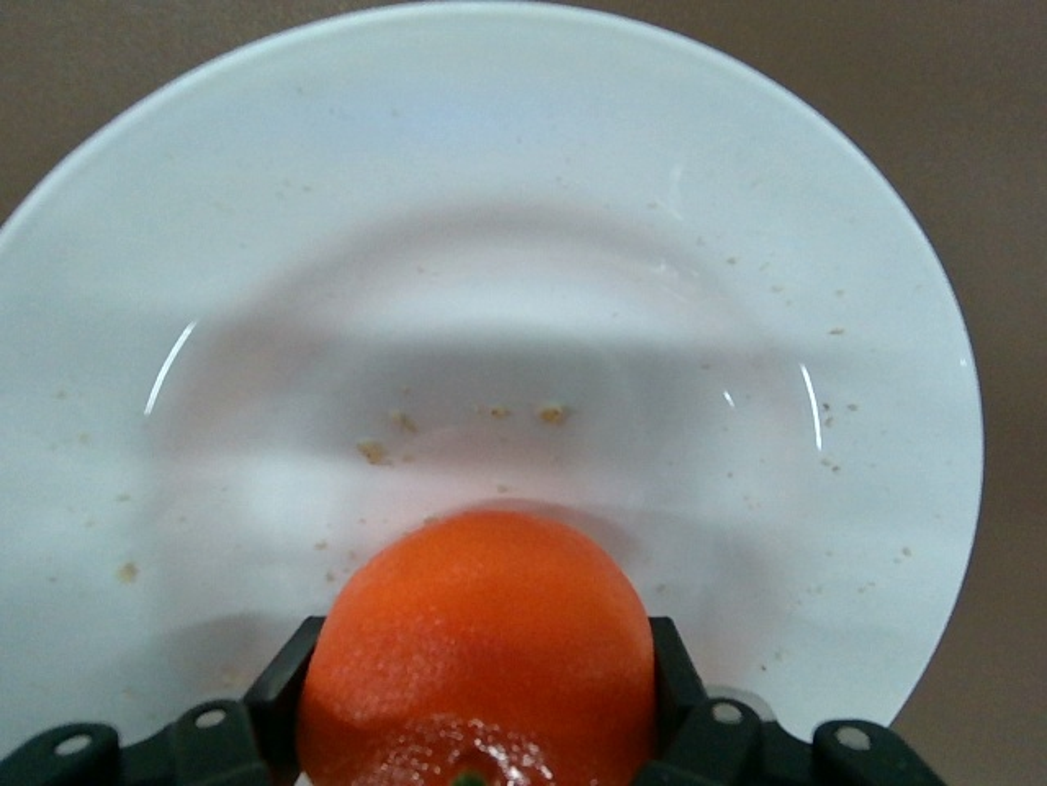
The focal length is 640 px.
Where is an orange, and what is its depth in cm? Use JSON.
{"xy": [485, 655], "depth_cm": 11.4}
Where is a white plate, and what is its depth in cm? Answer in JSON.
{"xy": [390, 225], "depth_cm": 13.2}
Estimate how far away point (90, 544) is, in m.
0.14
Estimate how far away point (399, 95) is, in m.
0.11
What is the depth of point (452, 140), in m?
0.12
